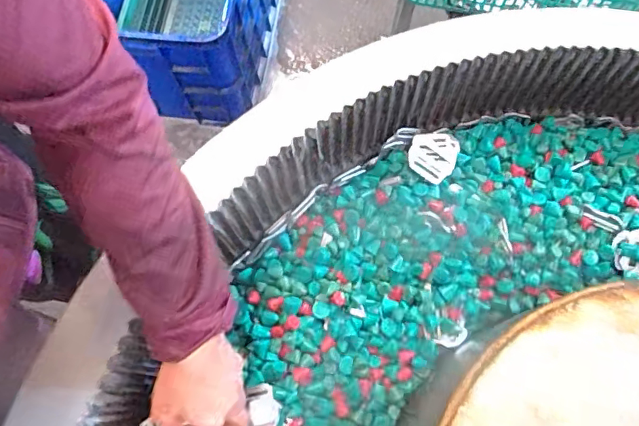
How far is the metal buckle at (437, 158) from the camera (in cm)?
62.9
